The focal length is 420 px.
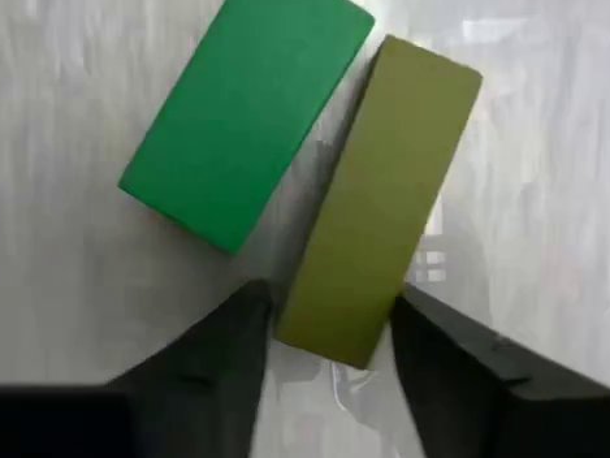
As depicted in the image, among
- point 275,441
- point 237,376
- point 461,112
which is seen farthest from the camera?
point 275,441

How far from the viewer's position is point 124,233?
0.331 ft

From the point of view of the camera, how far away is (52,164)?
98mm

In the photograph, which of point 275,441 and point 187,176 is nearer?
point 187,176

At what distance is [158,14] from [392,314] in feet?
0.291

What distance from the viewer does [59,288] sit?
101mm

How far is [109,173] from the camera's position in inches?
3.91

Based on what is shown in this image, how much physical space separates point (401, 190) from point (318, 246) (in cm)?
2.1

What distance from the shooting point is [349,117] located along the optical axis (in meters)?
0.103

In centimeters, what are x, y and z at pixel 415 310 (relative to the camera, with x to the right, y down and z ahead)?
(2.2, 1.7, 8.7)

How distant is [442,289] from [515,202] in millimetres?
29

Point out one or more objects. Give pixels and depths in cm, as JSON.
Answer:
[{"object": "olive block", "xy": [379, 201], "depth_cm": 9.0}]

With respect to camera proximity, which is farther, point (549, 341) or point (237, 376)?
point (549, 341)

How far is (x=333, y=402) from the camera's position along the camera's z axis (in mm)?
109

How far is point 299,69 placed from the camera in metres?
0.082

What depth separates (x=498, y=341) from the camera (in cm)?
7.1

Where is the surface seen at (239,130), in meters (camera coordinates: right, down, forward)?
(-0.013, -0.019, 0.083)

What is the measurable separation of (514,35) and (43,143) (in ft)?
0.384
